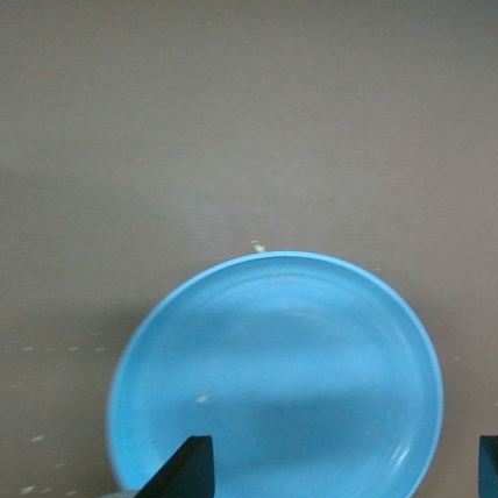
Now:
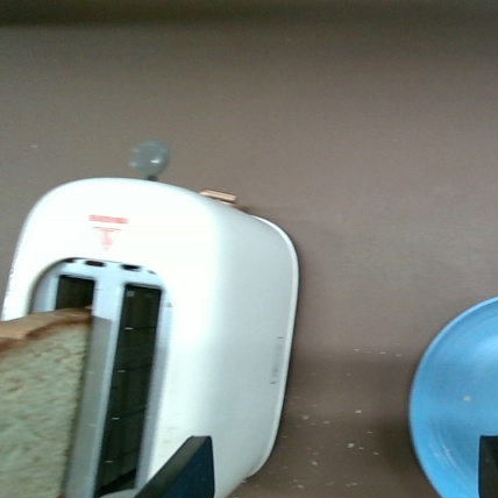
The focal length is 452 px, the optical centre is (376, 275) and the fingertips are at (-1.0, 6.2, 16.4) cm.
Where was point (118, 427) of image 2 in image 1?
out of view
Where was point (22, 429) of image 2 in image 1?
out of view
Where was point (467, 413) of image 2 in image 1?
[201, 417]
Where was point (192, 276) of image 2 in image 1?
out of view
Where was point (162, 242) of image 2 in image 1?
out of view
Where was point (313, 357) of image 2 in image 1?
out of view
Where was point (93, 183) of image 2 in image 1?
out of view
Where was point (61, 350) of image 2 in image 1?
out of view
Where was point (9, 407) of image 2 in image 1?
out of view
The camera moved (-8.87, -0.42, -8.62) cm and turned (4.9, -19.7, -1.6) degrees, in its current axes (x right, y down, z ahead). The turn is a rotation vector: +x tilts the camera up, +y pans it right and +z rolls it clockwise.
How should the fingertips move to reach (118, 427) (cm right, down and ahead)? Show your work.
In image 1: out of view, so can't triangulate
Estimated depth ≈ 26.3 cm
Right of the camera ≈ -15.2 cm
Down from the camera ≈ 9.0 cm
Offset = (right, down, depth) - fingertips = (-15.2, 9.0, 26.3) - (-1.0, 6.2, 16.4) = (-14.2, 2.8, 9.9) cm
Would the fingertips close on that exact spot? no
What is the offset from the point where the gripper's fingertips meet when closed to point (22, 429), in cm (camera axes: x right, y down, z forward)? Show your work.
In image 1: out of view, so can't triangulate
Estimated depth ≈ 21.9 cm
Right of the camera ≈ -17.3 cm
Down from the camera ≈ 7.5 cm
Offset = (right, down, depth) - fingertips = (-17.3, 7.5, 21.9) - (-1.0, 6.2, 16.4) = (-16.3, 1.3, 5.5) cm
Would the fingertips close on that exact spot? no
